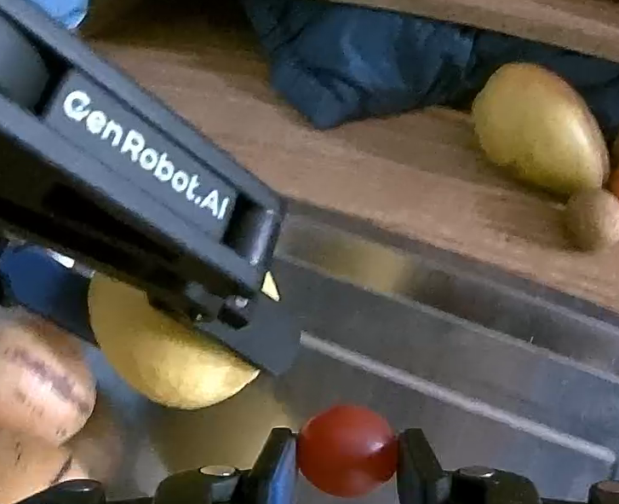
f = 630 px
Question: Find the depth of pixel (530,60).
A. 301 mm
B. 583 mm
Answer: A. 301 mm

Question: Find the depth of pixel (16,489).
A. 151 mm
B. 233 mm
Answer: A. 151 mm

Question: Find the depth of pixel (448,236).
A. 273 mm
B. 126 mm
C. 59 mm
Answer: A. 273 mm

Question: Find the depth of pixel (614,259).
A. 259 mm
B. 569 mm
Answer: A. 259 mm

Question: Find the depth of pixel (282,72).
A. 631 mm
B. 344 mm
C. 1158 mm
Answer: B. 344 mm

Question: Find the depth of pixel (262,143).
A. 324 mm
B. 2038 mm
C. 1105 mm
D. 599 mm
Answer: A. 324 mm

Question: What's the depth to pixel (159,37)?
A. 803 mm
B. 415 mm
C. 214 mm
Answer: B. 415 mm

